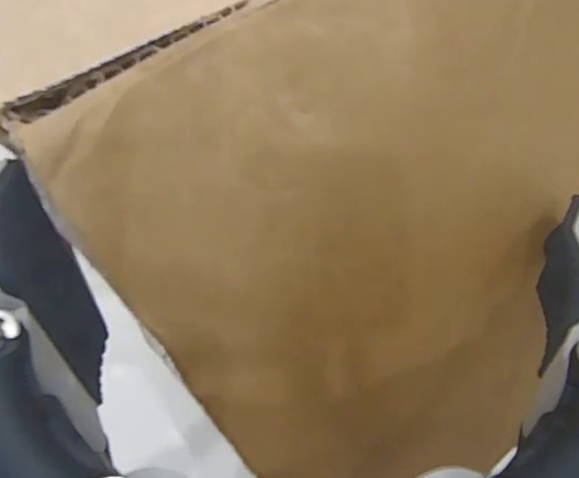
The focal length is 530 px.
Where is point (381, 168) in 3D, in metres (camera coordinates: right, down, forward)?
(0.020, -0.015, 0.112)

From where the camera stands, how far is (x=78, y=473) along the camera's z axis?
7.1cm

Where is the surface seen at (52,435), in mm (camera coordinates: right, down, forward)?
(-31, 26, 73)

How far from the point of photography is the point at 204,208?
10.2 cm

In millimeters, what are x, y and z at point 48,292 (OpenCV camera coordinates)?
(-43, 10, 96)

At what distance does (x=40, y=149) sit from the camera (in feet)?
0.30

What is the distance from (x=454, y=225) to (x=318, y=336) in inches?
1.50

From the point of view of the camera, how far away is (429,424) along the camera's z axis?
0.396 ft

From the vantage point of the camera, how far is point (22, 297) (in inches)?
3.38

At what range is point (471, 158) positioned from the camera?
0.12 metres

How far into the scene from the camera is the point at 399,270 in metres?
0.11

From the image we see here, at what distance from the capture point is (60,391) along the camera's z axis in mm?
83

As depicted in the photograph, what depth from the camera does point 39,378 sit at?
0.08 m
